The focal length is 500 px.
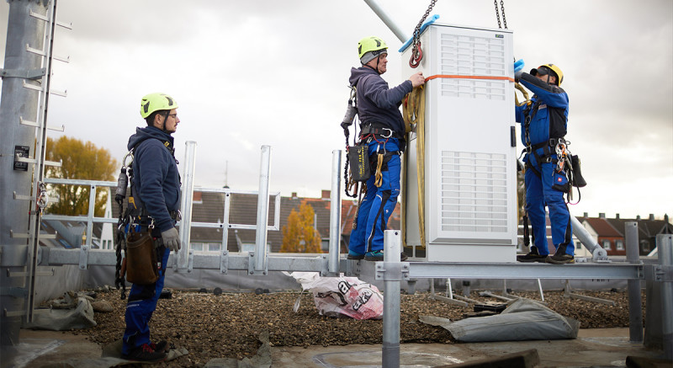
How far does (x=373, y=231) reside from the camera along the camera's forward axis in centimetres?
453

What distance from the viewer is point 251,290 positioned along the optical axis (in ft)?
32.6

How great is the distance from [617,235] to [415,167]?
184 feet

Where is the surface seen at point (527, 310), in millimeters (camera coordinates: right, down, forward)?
(2398, 1588, 6320)

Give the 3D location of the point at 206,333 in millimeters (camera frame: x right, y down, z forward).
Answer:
(-1451, 1672, 5609)

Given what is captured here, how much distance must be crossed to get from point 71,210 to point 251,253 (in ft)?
103

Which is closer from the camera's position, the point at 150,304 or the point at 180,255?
the point at 150,304

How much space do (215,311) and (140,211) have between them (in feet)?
10.8

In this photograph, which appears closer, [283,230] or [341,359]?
[341,359]

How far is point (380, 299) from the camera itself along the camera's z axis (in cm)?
689

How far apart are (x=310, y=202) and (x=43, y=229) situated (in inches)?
1053

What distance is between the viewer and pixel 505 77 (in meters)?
4.66

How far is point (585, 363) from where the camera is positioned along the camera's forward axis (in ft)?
15.3

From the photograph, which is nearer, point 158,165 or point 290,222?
point 158,165

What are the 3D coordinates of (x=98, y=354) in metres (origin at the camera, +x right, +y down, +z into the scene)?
(-2.26, 1.62, 4.77)

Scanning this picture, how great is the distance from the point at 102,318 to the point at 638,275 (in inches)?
246

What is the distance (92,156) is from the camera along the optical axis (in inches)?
1569

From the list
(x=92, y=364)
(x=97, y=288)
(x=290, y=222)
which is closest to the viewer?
(x=92, y=364)

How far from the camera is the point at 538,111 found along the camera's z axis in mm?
5227

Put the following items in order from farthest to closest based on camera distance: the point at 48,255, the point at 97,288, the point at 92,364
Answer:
the point at 97,288, the point at 48,255, the point at 92,364

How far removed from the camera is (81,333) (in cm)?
578

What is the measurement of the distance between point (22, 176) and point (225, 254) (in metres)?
2.30

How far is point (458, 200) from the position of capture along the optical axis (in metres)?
4.45
